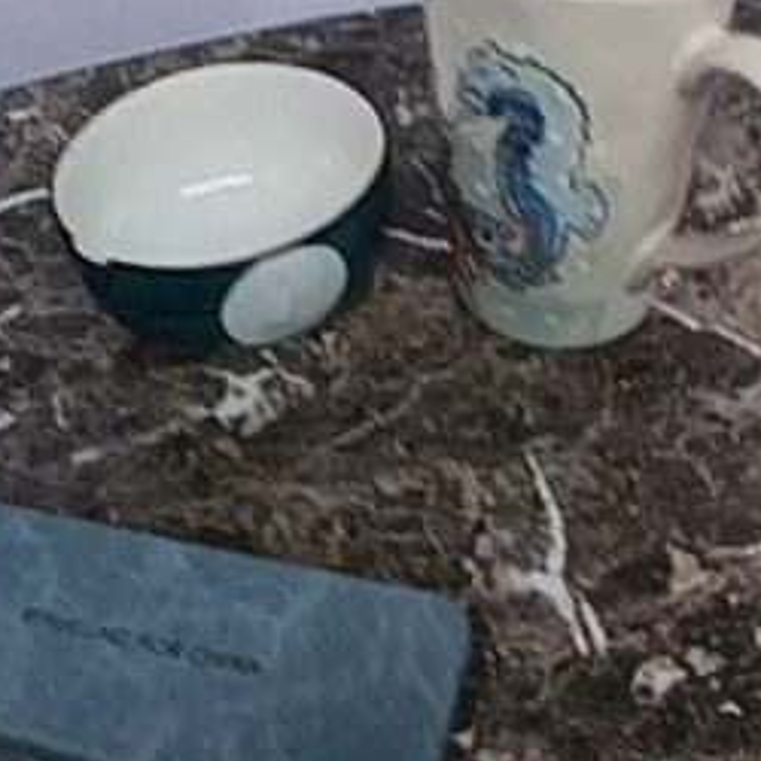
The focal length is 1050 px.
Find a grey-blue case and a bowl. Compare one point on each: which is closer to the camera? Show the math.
Grey-blue case: at (260, 701), depth: about 24.7 cm
Bowl: at (217, 199), depth: about 34.8 cm
Depths: 24.7 < 34.8
Closer: grey-blue case
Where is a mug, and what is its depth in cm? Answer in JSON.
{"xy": [631, 41], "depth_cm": 23.7}
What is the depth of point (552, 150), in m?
0.272
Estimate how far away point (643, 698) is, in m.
0.273
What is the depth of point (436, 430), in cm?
33.2
